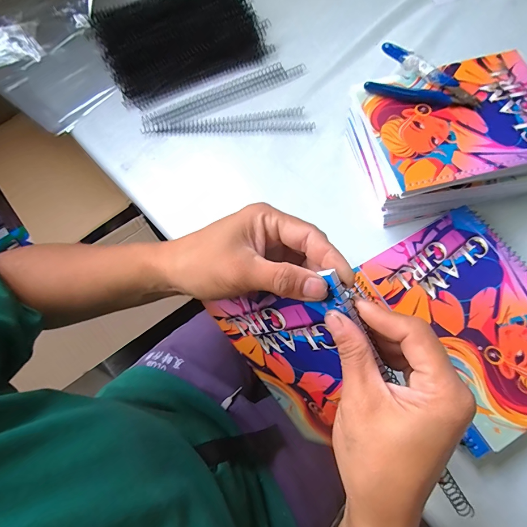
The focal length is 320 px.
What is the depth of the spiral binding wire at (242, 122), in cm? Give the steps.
Endpoints: (142, 124), (313, 122)
Real span ~ 24.0 cm
Apparent span = sqrt((313 - 142)**2 + (124 - 122)**2) = 171 px
Depth = focal length * real span / apparent span = 320 * 24.0 / 171 = 44.9 cm
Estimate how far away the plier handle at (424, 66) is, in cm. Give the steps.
Endpoints: (384, 42), (454, 87)
Real span ~ 9.1 cm
Apparent span = sqrt((454 - 384)**2 + (87 - 42)**2) = 83 px
Depth = focal length * real span / apparent span = 320 * 9.1 / 83 = 35.1 cm
